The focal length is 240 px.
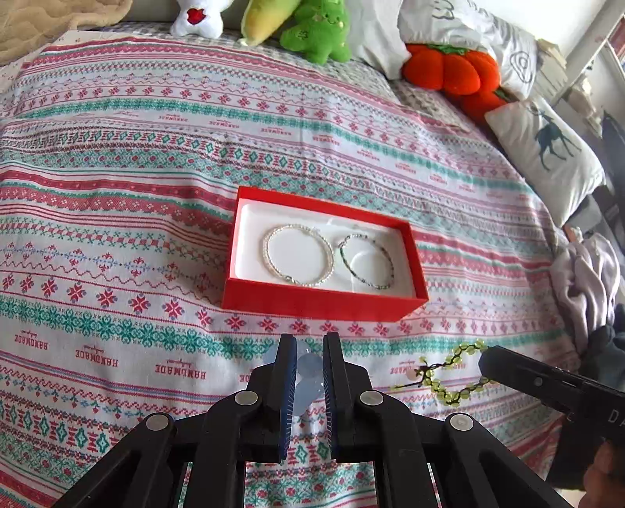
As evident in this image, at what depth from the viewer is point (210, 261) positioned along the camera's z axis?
0.833 feet

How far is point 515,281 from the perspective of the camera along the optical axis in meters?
0.42

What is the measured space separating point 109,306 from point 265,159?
0.772 ft

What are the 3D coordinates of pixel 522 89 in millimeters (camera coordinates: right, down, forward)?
(813, -672, 735)

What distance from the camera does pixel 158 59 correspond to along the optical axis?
1.051 ft

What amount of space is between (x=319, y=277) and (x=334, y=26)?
0.57 m

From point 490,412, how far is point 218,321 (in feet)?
1.11

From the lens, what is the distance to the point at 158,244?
8.95 inches

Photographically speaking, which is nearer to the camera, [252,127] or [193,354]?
[193,354]

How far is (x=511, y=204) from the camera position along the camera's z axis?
475mm

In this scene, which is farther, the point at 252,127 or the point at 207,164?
the point at 252,127

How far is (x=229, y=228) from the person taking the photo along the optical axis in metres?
0.29

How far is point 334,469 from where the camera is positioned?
0.19 m

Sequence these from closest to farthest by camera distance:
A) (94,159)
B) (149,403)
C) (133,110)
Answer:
1. (149,403)
2. (94,159)
3. (133,110)

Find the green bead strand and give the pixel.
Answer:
(449, 375)

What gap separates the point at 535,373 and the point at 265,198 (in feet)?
0.82

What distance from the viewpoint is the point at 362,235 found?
0.950 feet

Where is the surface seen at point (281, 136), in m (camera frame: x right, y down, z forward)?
(-0.043, -0.173, 0.366)
